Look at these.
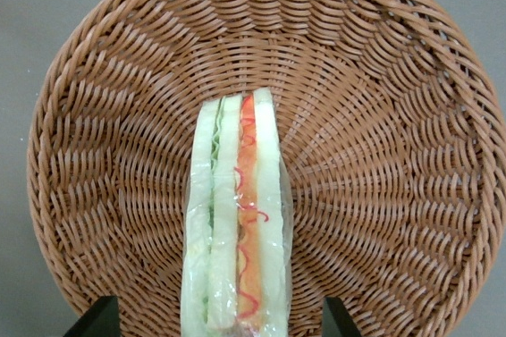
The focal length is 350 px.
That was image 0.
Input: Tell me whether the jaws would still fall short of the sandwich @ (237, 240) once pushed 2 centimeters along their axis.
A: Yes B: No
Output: B: No
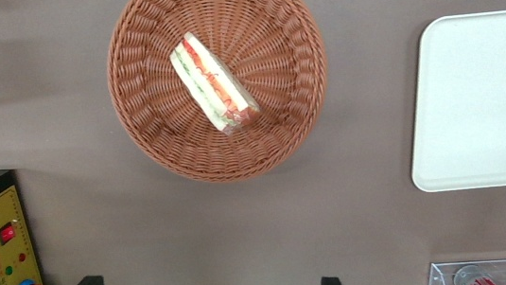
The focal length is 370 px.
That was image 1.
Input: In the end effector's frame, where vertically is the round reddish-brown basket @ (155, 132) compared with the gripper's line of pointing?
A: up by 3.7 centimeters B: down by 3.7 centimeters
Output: A: up by 3.7 centimeters
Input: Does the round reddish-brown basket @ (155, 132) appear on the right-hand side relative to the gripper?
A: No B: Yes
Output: A: No
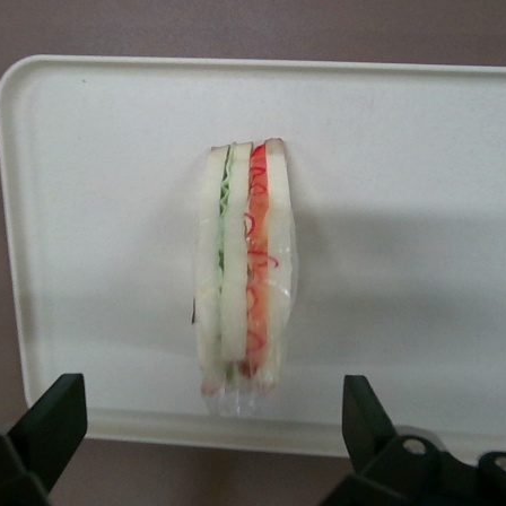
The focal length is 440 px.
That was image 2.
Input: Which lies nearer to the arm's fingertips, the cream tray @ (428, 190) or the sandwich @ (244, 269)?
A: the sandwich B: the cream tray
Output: A: the sandwich
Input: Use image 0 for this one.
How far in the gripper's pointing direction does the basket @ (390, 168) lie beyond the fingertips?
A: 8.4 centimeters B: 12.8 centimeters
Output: A: 8.4 centimeters
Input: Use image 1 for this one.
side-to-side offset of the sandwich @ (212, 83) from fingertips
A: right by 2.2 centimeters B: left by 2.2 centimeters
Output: B: left by 2.2 centimeters
